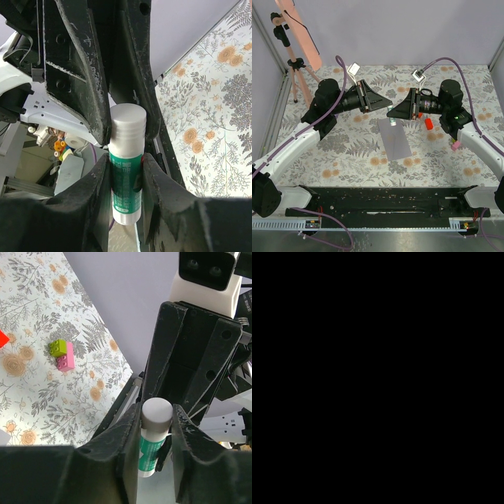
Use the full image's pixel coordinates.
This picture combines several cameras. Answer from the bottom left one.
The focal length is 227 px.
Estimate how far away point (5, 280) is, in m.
0.46
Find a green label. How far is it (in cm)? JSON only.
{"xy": [149, 449], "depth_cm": 15.4}
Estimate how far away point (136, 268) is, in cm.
67.4
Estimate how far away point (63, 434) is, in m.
0.48
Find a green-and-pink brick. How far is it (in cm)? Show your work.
Location: (61, 353)
Opposite edges: (59, 339), (64, 371)
Span in pixels = √((64 - 59)² + (371 - 339)²) = 32 px
Actual span ≈ 7.4 cm
Distance = focal length · actual span / span in pixels = 227 · 7.4 / 32 = 52.5 cm
